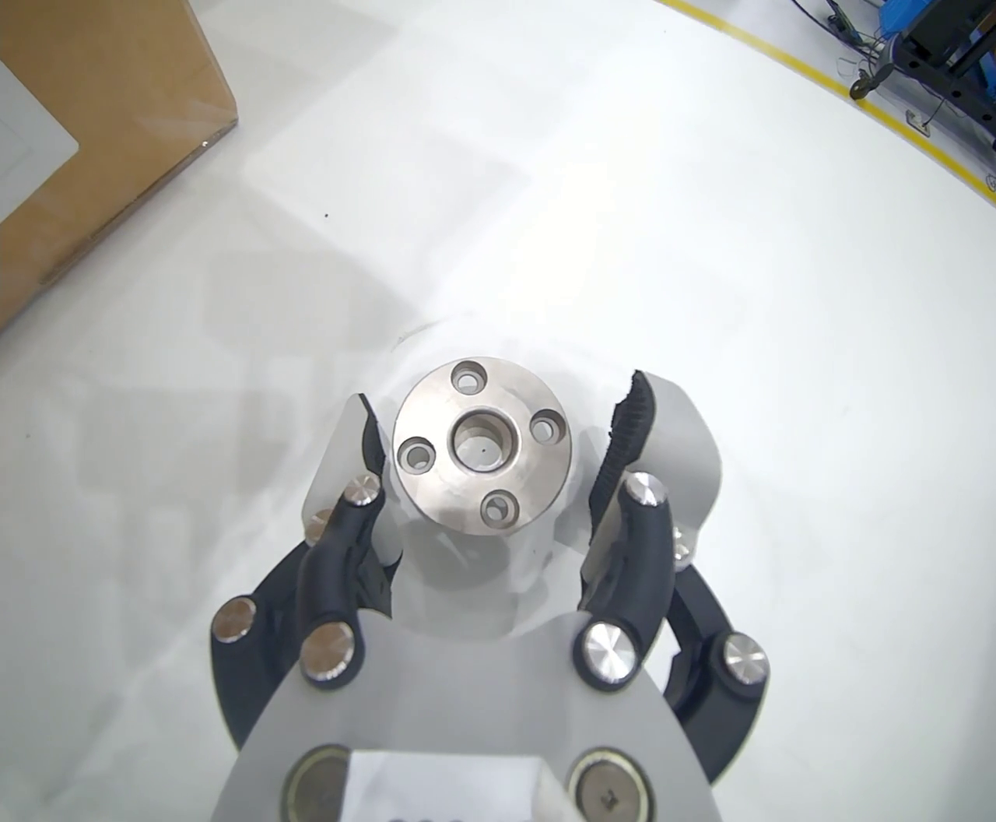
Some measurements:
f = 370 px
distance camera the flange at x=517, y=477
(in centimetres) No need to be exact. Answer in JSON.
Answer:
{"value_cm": 11}
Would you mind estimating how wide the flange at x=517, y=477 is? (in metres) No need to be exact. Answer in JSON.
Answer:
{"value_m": 0.05}
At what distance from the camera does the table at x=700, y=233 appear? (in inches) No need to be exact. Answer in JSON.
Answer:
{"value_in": 7}
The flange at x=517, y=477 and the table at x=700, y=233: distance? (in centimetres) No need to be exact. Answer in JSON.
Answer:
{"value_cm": 16}
